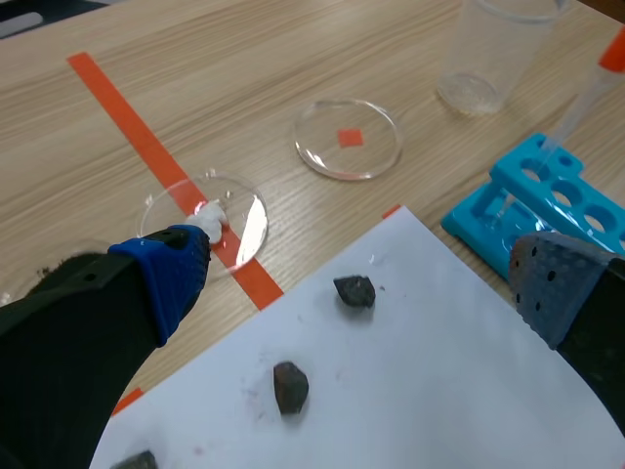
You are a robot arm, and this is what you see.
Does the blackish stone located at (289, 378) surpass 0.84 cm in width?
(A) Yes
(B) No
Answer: (A) Yes
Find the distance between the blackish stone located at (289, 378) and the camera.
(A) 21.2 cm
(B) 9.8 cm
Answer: (A) 21.2 cm
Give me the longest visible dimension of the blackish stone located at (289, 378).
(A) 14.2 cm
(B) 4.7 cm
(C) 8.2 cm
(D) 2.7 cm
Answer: (D) 2.7 cm
